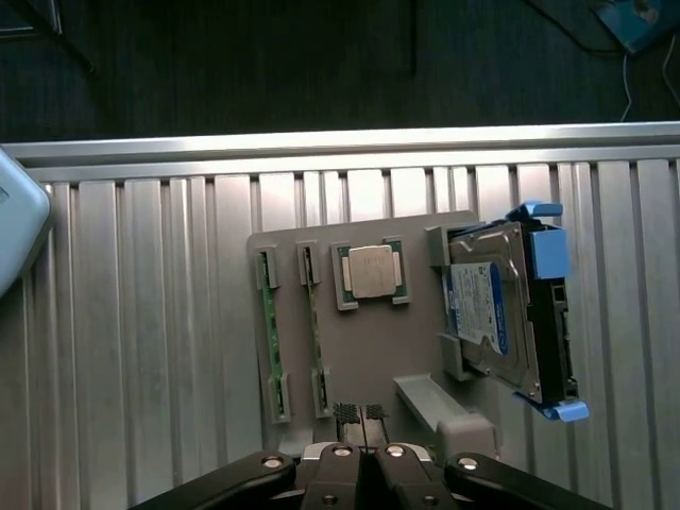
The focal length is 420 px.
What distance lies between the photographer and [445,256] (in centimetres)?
33.7

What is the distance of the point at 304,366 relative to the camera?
364 mm

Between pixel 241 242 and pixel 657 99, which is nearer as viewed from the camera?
pixel 241 242

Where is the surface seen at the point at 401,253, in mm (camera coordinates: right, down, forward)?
(53, -6, 362)

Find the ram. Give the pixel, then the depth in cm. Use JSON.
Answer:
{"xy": [272, 339], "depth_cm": 34.9}

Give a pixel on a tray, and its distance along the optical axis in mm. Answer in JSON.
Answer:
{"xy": [371, 351], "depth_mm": 368}

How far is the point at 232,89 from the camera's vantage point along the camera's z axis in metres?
1.237

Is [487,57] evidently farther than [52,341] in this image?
Yes

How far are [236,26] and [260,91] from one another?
22.0 centimetres

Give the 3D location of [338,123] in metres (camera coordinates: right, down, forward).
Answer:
(-0.002, -0.407, 1.249)

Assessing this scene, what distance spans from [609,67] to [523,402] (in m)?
1.400

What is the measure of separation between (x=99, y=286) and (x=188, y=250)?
0.275 ft

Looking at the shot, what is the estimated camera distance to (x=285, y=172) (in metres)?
0.381

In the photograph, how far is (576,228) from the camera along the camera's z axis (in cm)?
39.4

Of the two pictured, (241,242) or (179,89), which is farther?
(179,89)

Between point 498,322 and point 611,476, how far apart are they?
255 mm

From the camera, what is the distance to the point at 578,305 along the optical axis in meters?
0.391

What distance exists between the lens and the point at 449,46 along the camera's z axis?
1290 millimetres

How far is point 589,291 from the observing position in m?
0.392

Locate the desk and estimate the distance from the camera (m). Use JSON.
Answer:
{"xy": [128, 319], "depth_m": 0.367}
